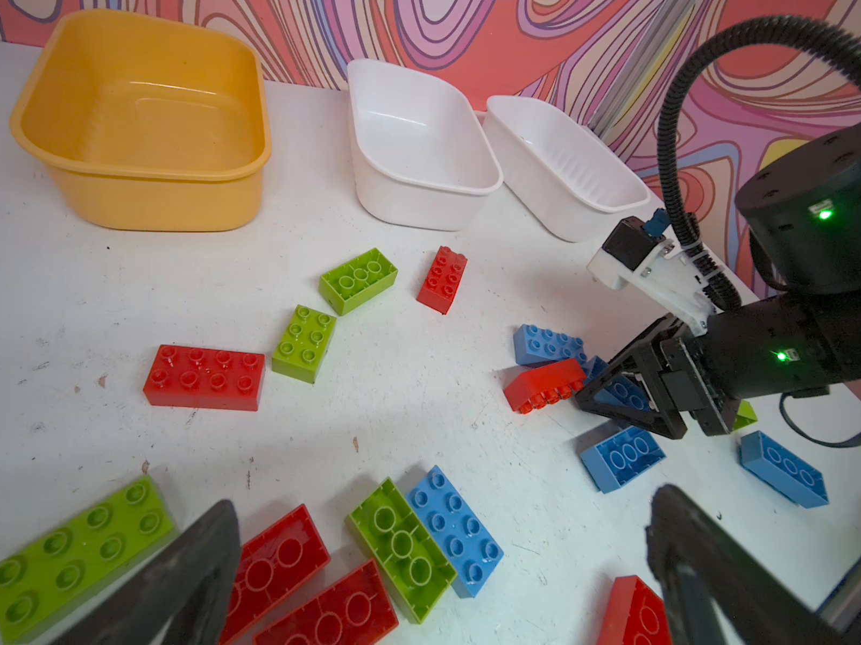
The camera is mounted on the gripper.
Would shifting the green lego near <365, 276> a little to the right in the picture bring it closer to the green brick near <57, 572> there? Return JSON.
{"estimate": "no"}

Suppose the lens is sharp at the distance of the green lego near <365, 276>. Is the green brick near <57, 572> blurry from being behind the focus or in front of the focus? Return JSON.
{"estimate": "in front of the focus"}

Should a person facing the camera turn right to look at the green brick near <57, 572>? Return JSON.
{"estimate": "yes"}

